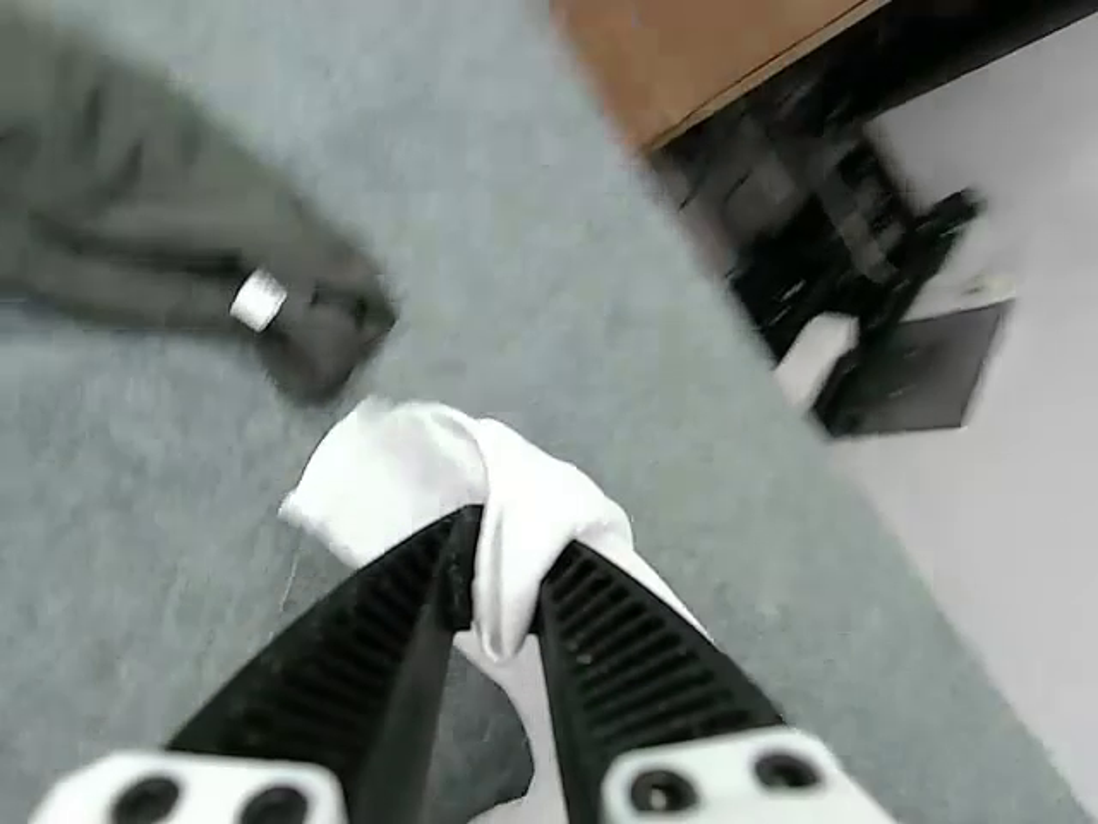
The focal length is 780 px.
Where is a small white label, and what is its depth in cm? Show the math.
Position in the image: (258, 304)
Edge pixels: (244, 323), (273, 279)
Size in pixels = √((273 - 244)² + (323 - 279)²) = 53 px
Physical size ≈ 2.1 cm
Distance = focal length × physical size / size in pixels = 780 × 2.1 / 53 = 30.9 cm
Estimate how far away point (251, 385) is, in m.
0.332
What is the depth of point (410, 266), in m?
0.380
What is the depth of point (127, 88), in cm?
32.4
